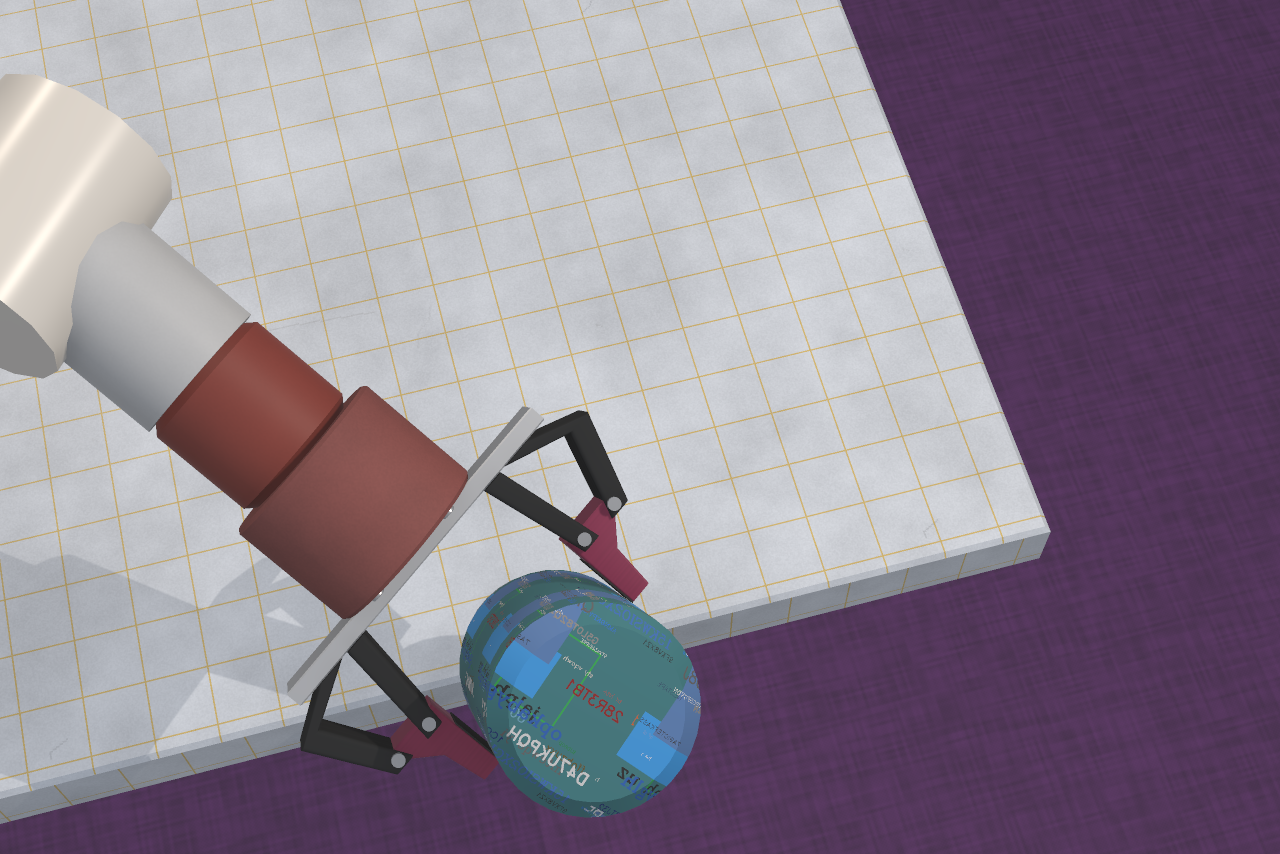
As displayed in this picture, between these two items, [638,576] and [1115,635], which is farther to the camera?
[1115,635]

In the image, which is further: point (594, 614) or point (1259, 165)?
point (1259, 165)

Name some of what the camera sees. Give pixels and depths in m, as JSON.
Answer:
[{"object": "jar", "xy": [579, 693], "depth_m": 0.602}]

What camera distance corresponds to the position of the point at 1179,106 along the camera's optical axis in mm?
1715

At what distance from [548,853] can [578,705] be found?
0.852 m

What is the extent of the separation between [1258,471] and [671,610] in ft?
3.015

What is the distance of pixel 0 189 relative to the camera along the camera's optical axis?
0.593m

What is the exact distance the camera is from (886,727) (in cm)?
146.4

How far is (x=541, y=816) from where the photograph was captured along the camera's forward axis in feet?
4.710

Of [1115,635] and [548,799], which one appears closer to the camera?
[548,799]

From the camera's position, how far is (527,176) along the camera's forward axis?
0.858 meters

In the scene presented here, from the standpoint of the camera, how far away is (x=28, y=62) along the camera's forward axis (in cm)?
88.8

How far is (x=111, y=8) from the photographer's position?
0.901 metres

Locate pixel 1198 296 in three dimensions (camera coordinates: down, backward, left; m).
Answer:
(-0.106, -1.629, -0.455)

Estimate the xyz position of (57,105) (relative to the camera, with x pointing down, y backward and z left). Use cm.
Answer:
(-9.7, -60.7, 17.7)

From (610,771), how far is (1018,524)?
0.246 meters

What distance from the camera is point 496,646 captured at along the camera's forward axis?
0.621 metres

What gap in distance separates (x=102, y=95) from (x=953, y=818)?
2.744 feet
